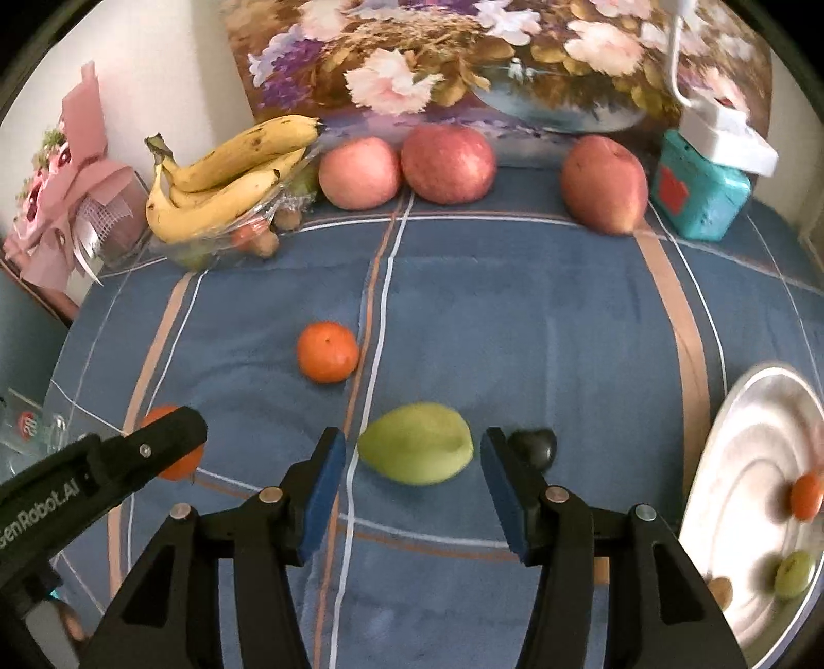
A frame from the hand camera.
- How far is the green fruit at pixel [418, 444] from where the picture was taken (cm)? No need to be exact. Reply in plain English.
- The z-distance from the camera to the green fruit at pixel [418, 444] is 11 cm.
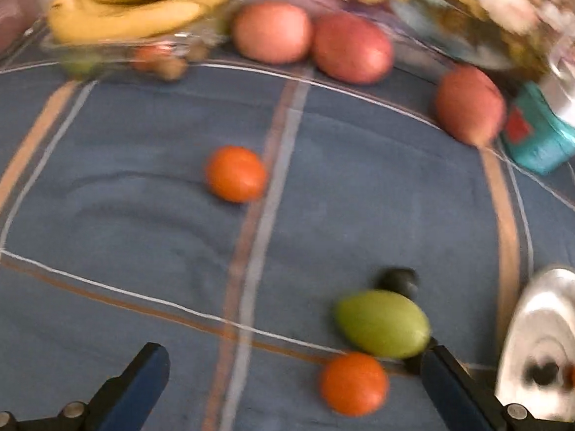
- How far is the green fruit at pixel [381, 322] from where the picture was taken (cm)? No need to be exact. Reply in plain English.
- The z-distance from the camera to the green fruit at pixel [381, 322] is 16 cm.
